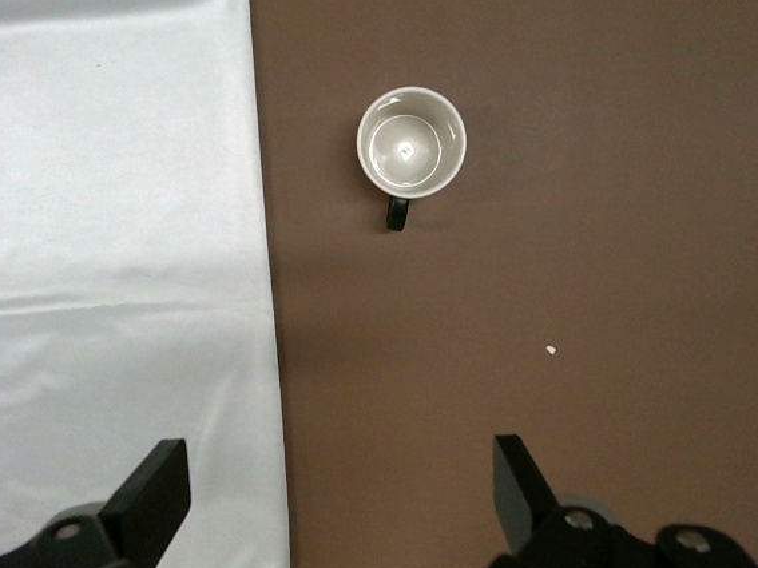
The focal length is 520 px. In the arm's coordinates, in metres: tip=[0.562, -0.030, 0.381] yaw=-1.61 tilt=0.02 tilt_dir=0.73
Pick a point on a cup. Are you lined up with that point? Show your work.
Cup: pixel (409, 140)
Spot straight below the gripper: (368, 276)
Offset right in the picture ≈ 0.044 m
Offset up in the picture ≈ 0.140 m
Picture right, in the arm's axes = (cos(yaw), sin(yaw)) = (cos(-1.61), sin(-1.61)) = (-0.039, -0.999)
Picture up, in the arm's axes = (-sin(yaw), cos(yaw)) = (0.999, -0.039)
Move = offset right × picture right + offset up × picture up = 0.044 × (-0.039, -0.999) + 0.140 × (0.999, -0.039) = (0.138, -0.049) m
Target = tip + move = (0.562, -0.030) + (0.138, -0.049) = (0.700, -0.079) m
Length of the move = √(0.138² + (-0.049)²) = 0.146 m
Lined up (within 0.02 m)? 0.146 ≥ 0.02, so no
